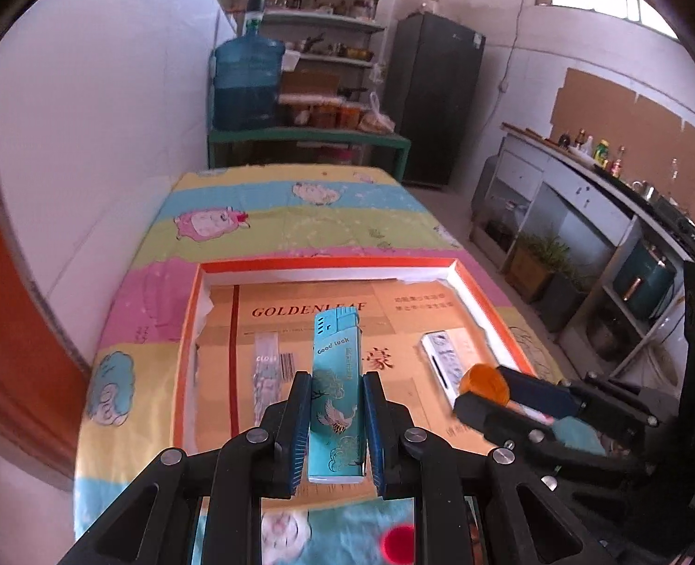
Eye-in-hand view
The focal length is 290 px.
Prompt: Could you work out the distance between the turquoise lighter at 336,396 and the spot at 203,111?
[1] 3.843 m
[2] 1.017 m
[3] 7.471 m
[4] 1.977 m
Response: [2]

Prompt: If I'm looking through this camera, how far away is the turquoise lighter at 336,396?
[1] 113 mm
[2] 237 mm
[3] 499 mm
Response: [1]

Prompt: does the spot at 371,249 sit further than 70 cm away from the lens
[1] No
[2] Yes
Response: [1]

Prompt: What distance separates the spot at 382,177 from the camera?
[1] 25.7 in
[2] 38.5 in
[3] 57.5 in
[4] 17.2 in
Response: [1]

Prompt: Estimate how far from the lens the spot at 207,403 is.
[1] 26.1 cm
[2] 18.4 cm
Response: [2]

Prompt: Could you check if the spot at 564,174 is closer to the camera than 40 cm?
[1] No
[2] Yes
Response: [1]

